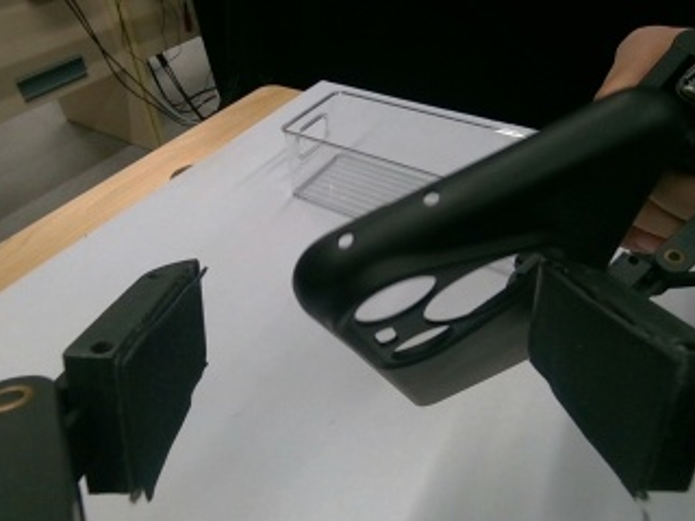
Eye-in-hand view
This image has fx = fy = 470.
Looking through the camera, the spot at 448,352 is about 5.4 in away.
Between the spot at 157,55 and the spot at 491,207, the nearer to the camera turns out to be the spot at 491,207.
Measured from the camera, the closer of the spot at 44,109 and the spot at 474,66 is the spot at 474,66.
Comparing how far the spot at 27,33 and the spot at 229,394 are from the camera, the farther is the spot at 27,33.
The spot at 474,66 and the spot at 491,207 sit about 41.2 in from each other.
